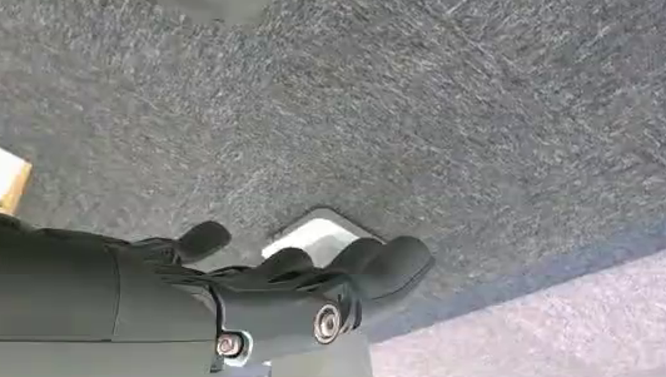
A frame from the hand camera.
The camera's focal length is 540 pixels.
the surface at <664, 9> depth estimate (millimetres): 730
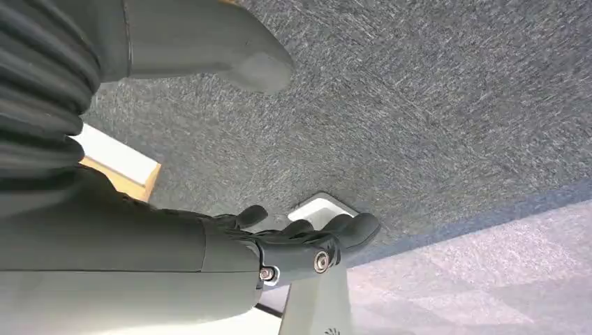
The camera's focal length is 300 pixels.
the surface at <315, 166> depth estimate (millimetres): 1099
